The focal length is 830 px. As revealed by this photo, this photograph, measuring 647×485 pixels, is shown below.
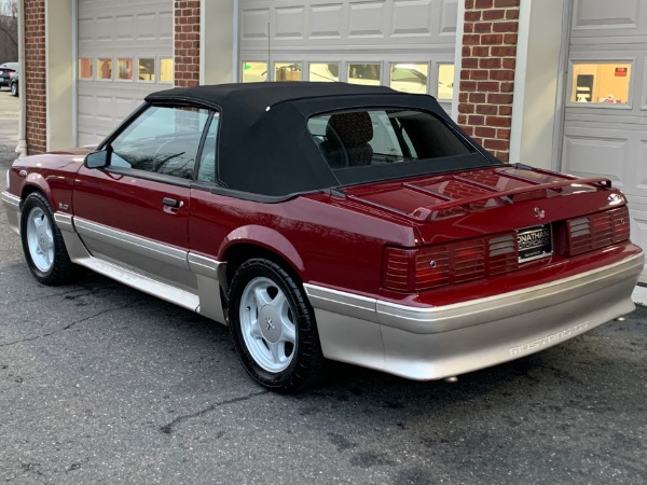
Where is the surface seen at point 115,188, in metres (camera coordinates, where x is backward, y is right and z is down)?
(-5.21, -1.30, -0.34)

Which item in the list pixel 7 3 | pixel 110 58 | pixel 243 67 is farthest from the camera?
pixel 7 3

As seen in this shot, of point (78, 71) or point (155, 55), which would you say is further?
point (78, 71)

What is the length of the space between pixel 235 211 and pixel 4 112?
24.7 m

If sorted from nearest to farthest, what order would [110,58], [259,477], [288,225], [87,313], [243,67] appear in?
[259,477] → [288,225] → [87,313] → [243,67] → [110,58]

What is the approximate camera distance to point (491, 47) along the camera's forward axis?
264 inches

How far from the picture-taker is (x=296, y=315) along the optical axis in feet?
13.0

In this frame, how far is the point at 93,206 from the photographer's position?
216 inches

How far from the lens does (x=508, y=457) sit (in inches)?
139

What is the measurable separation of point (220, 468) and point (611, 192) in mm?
2422

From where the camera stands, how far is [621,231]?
435cm

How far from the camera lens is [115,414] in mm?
3945

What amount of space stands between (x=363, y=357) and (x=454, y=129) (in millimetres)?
1784

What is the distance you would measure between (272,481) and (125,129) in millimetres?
2909

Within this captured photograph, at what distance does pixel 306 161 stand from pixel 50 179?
2562 millimetres

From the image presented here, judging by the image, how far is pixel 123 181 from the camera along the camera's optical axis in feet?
16.9

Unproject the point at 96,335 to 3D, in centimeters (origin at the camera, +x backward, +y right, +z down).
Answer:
(-510, -139, 57)

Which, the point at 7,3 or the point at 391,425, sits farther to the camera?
the point at 7,3

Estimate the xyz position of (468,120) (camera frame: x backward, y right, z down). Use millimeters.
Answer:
(-6938, 1207, -1018)

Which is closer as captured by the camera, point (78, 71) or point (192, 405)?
point (192, 405)

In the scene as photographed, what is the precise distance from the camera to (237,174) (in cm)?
441

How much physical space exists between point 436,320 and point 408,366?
264mm

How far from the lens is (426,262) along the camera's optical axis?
3.51 meters
